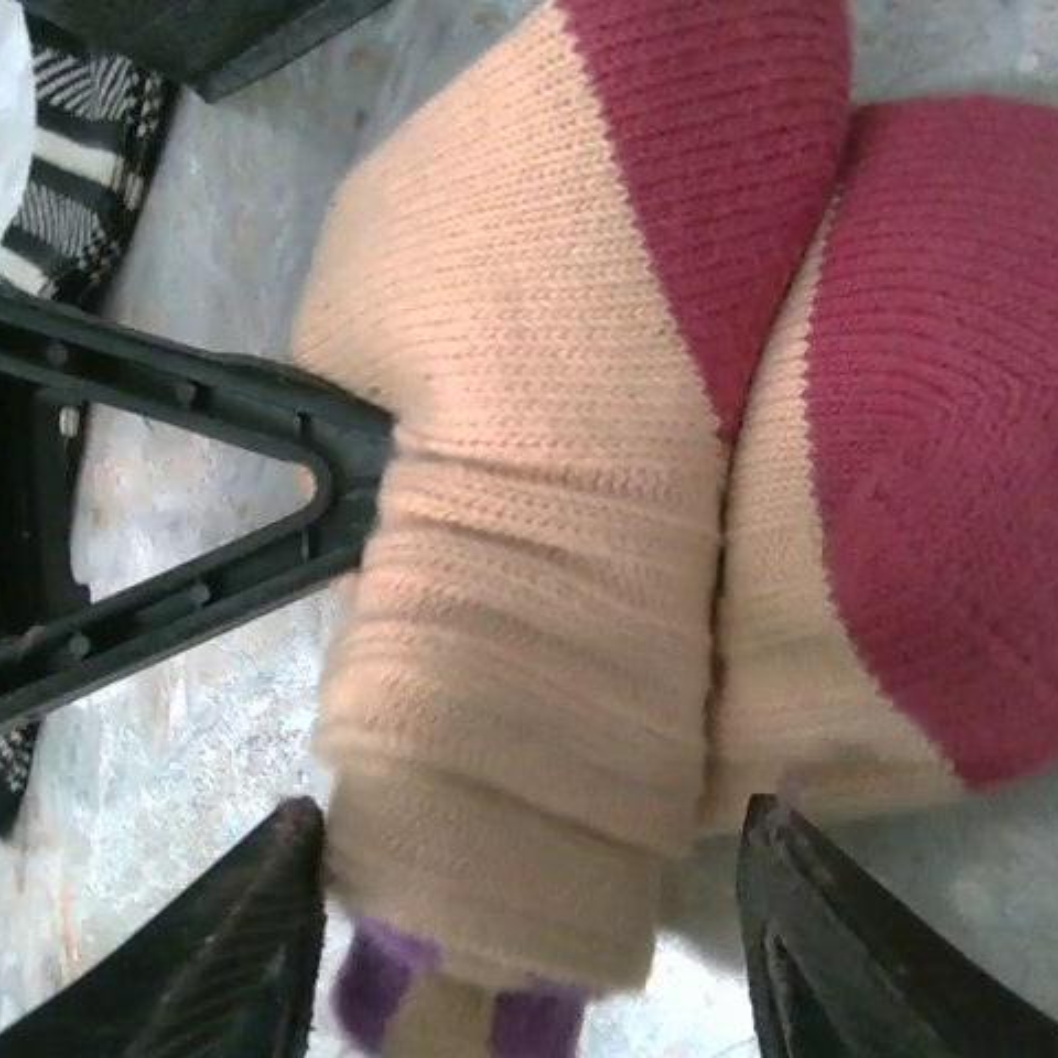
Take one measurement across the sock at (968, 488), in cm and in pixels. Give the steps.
Real size ≈ 7.2 cm
Opposite edges: (943, 798), (1001, 99)
Apparent size = √((1001 - 943)² + (798 - 99)²) = 701 px
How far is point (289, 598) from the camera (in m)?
0.113
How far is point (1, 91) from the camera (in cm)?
43.2
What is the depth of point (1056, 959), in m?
0.085
